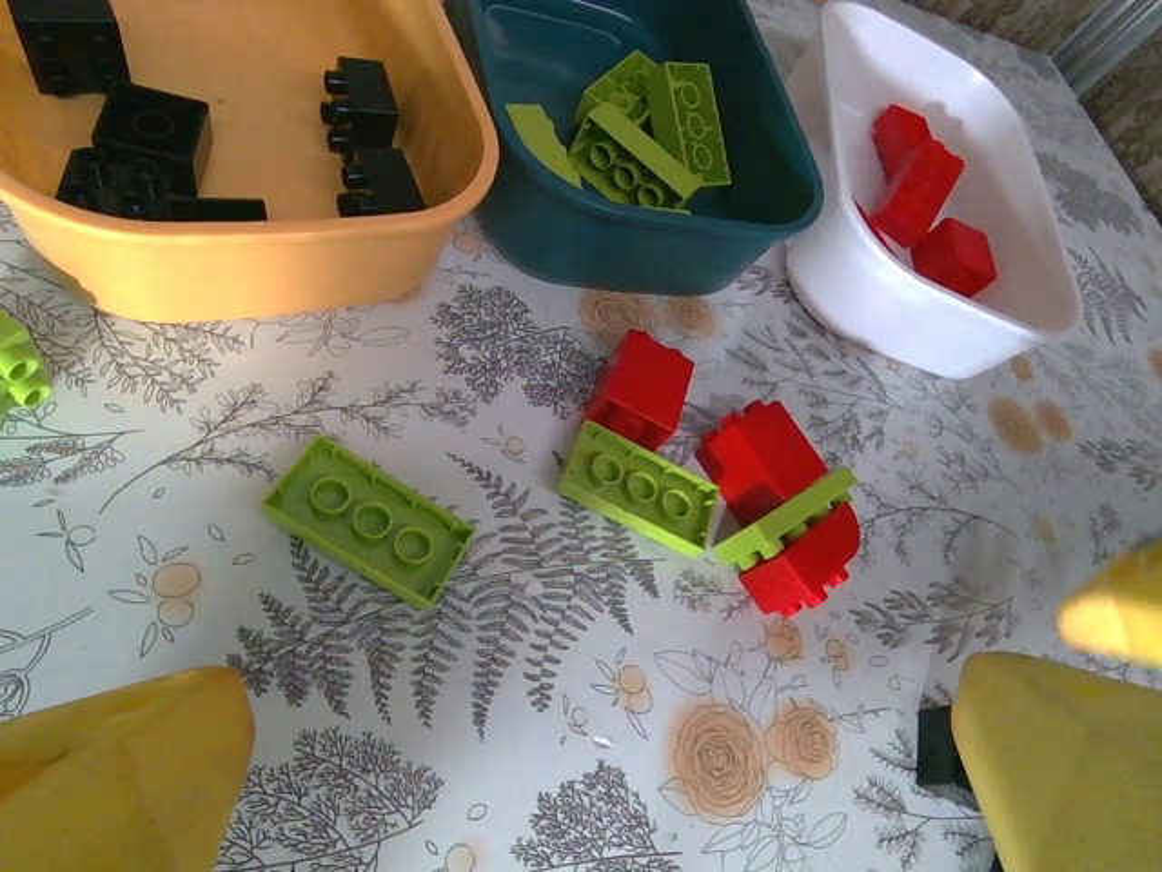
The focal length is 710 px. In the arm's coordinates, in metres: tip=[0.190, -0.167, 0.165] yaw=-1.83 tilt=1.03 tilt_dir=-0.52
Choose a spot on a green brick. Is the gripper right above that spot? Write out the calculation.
Green brick: pixel (369, 520)
Going straight down, the gripper lands at: (398, 780)
Gap right in the image ≈ -0.021 m
Gap up in the image ≈ 0.078 m
Image right, in the arm's axes = (cos(yaw), sin(yaw)) = (cos(-1.83), sin(-1.83)) = (-0.256, -0.967)
Image up, in the arm's axes = (-sin(yaw), cos(yaw)) = (0.967, -0.256)
Move = gap right × image right + gap up × image up = -0.021 × (-0.256, -0.967) + 0.078 × (0.967, -0.256) = (0.081, 0.000) m
Goal = tip + move = (0.190, -0.167) + (0.081, 0.000) = (0.271, -0.167) m
Distance to move = √(0.081² + 0.000²) = 0.081 m
Lined up (within 0.02 m)? 0.081 ≥ 0.02, so no
